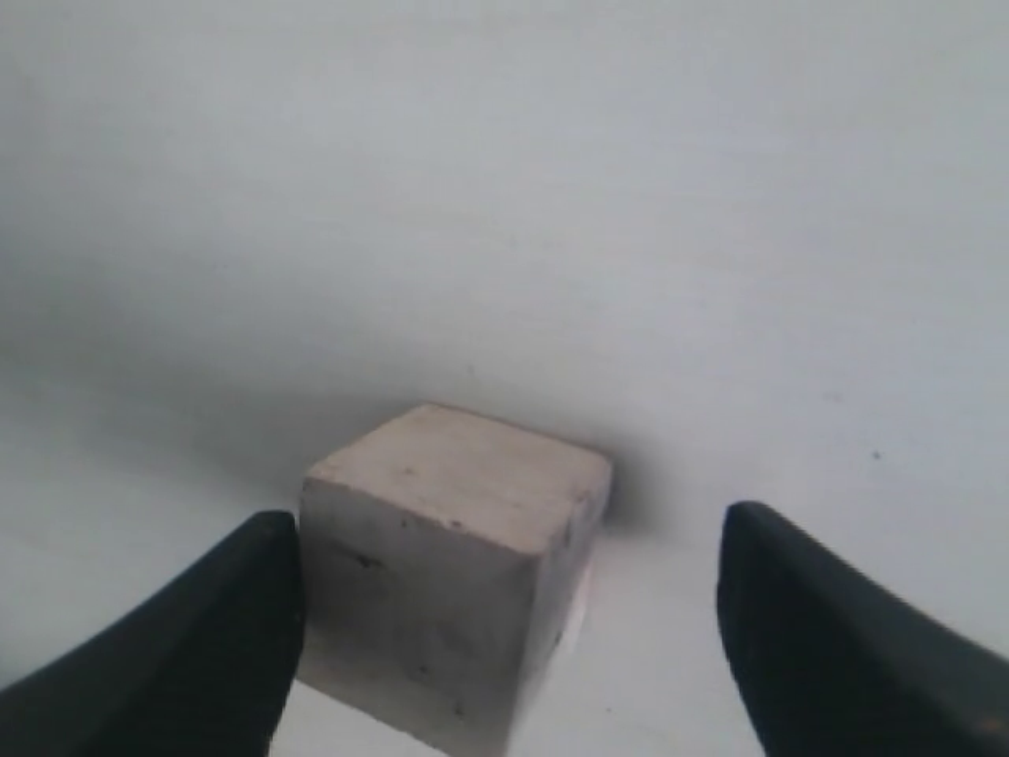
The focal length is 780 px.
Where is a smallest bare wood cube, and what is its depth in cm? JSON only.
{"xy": [450, 527], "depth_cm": 10.6}
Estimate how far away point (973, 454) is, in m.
0.114
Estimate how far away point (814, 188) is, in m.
0.114
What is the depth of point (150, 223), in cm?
16.4
